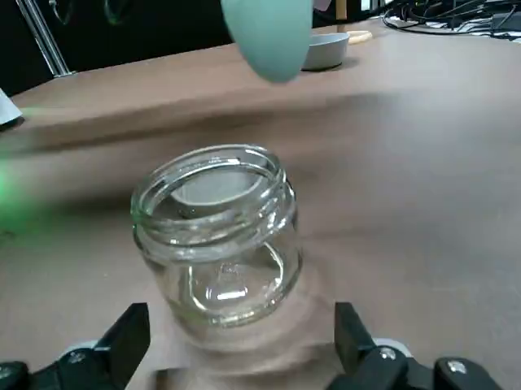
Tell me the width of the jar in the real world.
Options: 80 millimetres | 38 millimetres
80 millimetres
